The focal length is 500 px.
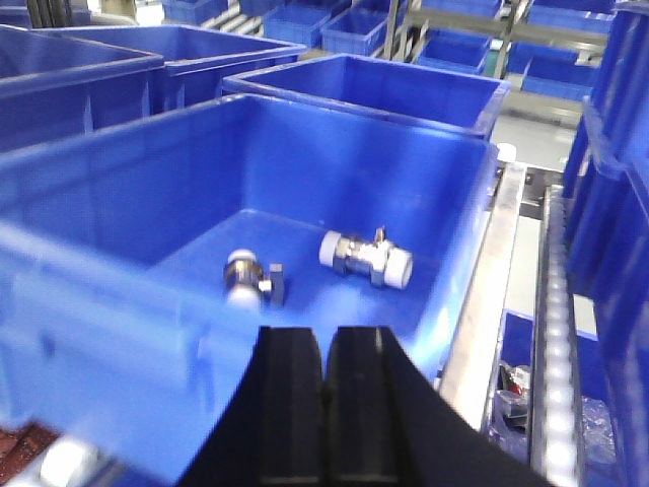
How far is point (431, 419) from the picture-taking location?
0.264ft

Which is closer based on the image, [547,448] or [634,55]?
[547,448]

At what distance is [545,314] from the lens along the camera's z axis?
0.586m

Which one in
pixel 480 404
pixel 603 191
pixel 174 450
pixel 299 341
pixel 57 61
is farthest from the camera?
pixel 57 61

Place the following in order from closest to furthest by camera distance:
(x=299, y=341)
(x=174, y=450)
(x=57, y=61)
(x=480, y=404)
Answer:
(x=299, y=341), (x=174, y=450), (x=480, y=404), (x=57, y=61)

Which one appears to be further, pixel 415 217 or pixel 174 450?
pixel 415 217

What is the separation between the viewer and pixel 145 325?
0.235m

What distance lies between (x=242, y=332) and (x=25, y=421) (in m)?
0.218

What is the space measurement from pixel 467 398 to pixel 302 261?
0.798 ft

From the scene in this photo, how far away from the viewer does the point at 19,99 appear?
0.523 metres

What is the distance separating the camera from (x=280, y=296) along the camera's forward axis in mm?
492

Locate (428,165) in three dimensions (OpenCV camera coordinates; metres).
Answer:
(0.126, -0.072, 0.597)

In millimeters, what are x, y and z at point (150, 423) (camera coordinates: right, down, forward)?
(-98, 113, 289)

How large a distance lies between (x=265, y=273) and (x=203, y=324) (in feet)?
1.024

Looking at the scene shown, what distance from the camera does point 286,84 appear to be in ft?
2.593

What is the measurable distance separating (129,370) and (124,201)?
21.5cm

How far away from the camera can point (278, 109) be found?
2.069 ft

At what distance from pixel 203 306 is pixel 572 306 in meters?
0.508

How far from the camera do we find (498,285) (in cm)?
54.1

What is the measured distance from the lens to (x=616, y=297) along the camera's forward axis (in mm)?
497

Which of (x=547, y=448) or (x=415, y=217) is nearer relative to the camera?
(x=547, y=448)

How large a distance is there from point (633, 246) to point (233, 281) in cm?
38.4

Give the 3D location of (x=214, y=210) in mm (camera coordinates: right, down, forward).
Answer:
(-129, -19, 603)
